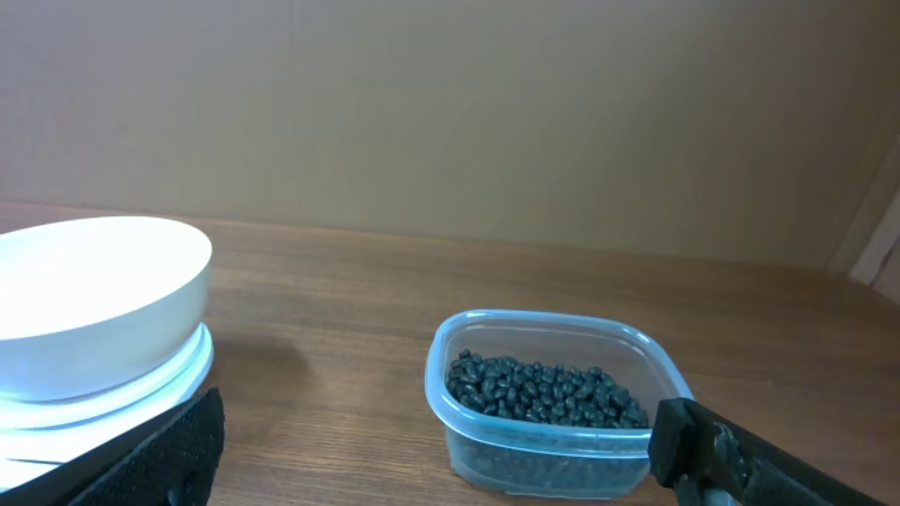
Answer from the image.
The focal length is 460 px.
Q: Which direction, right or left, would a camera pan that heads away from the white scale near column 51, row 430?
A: right
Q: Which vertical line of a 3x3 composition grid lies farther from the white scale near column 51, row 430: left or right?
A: right
